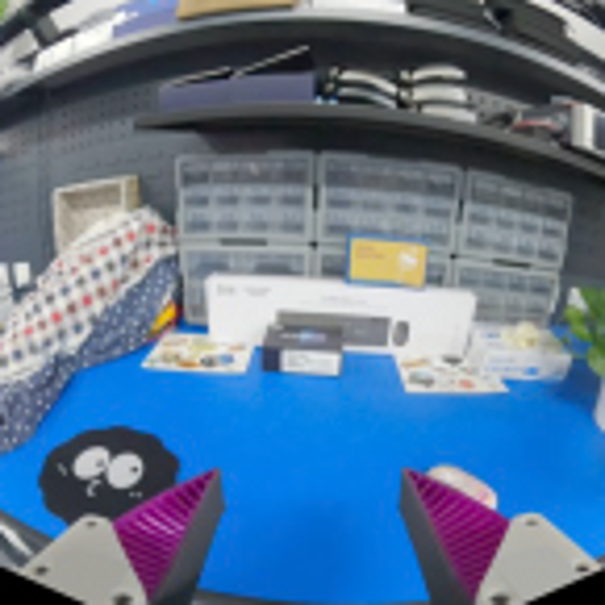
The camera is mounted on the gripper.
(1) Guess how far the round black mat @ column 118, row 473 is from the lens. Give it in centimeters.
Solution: 39.6 centimeters
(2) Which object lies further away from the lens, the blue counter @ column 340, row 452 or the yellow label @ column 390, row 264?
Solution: The yellow label
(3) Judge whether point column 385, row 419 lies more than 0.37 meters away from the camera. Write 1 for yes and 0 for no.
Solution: 1
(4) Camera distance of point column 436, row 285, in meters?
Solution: 0.739 meters
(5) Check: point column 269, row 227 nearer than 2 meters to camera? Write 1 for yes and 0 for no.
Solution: 1
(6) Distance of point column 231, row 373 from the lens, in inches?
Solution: 25.7 inches
